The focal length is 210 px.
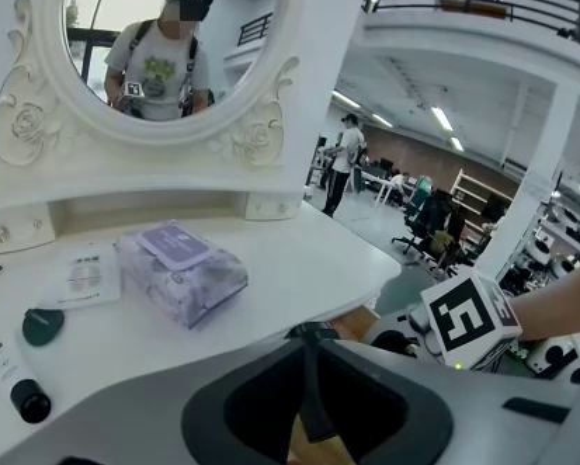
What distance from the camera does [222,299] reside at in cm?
24.6

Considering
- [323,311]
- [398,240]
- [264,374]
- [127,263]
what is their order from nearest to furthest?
[264,374], [127,263], [323,311], [398,240]

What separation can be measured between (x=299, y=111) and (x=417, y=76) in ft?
12.245

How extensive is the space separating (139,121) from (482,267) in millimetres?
2687

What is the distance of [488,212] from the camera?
3627 millimetres

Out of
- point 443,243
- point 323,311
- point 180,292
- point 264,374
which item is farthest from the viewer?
point 443,243

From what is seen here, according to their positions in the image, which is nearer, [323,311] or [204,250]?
[204,250]

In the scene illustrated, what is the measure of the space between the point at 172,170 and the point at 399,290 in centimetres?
227.3

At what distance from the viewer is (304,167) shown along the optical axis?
0.705m

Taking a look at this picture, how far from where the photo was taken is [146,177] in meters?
0.345

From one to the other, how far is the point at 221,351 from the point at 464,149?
577.9cm

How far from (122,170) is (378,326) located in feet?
1.731

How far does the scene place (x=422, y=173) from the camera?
4113 millimetres

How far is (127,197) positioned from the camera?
15.27 inches

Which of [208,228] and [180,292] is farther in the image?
[208,228]

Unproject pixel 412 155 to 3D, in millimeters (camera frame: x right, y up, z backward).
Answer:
(2719, 1770, -4190)

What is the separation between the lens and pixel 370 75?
3346mm

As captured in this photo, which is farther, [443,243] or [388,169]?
[388,169]

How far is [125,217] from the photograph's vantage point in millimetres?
381

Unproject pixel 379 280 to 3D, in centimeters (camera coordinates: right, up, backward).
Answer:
(19.3, -10.3, -42.4)

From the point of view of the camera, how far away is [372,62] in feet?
9.178

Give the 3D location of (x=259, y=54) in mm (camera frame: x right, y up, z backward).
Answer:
(-83, 444, -440)

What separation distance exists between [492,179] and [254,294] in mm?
5759
